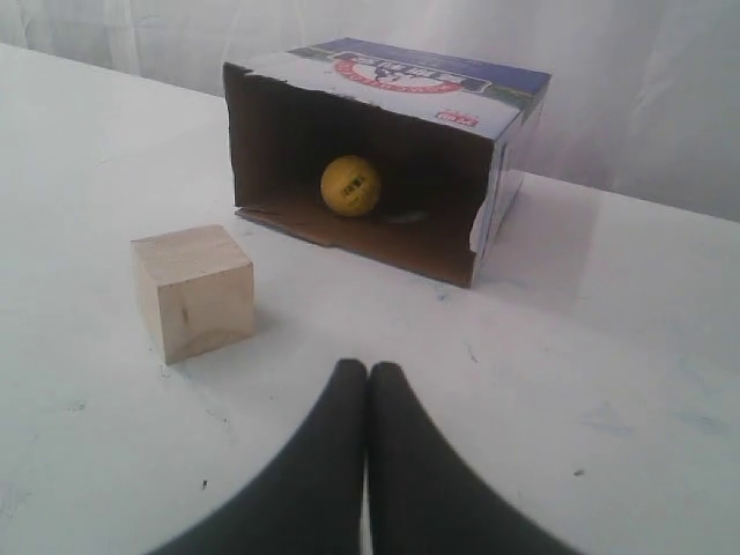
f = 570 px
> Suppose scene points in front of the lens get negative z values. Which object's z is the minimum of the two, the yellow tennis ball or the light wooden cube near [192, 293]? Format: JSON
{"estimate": "the yellow tennis ball"}
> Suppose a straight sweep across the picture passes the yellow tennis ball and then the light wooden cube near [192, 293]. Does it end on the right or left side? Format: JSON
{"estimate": "left"}
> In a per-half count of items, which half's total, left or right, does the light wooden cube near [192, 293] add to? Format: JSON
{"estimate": "left"}
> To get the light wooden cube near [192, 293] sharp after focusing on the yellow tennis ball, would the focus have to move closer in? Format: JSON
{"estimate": "yes"}
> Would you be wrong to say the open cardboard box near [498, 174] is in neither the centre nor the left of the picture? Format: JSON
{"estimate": "no"}
